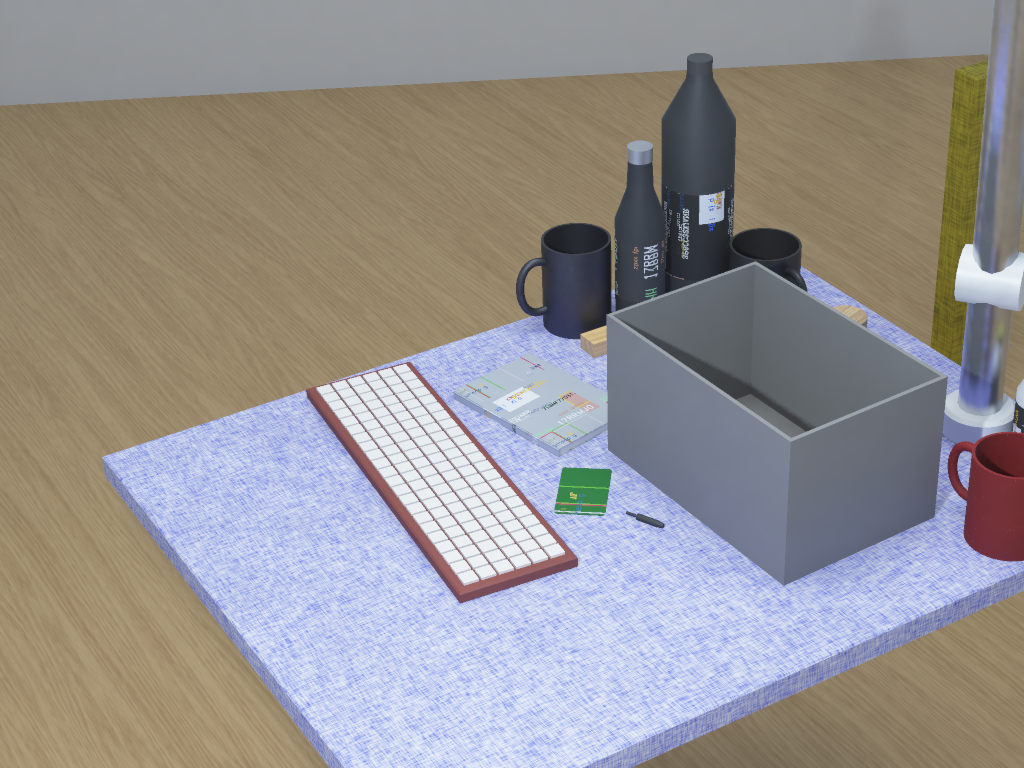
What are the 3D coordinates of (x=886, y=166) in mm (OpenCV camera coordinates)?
(898, -522, 4760)

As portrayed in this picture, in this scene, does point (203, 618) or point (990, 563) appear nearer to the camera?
point (990, 563)

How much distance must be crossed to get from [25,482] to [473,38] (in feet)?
6.65

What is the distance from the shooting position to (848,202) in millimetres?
4603

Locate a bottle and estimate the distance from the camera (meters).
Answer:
(639, 233), 2.321 meters

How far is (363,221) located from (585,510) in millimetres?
2612

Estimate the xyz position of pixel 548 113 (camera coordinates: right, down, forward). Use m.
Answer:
(0.094, -0.694, 5.091)

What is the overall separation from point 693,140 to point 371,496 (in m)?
0.58

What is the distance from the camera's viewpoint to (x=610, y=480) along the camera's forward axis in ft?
6.96

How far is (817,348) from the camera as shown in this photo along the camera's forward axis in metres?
2.12

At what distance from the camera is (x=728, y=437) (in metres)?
1.96

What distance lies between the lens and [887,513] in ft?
6.56

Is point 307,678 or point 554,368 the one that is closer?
point 307,678

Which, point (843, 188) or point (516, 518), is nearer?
point (516, 518)

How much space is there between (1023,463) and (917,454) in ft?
0.38

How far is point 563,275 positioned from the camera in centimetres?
233.8

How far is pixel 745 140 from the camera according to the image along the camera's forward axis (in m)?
4.91

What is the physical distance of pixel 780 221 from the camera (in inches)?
178.47
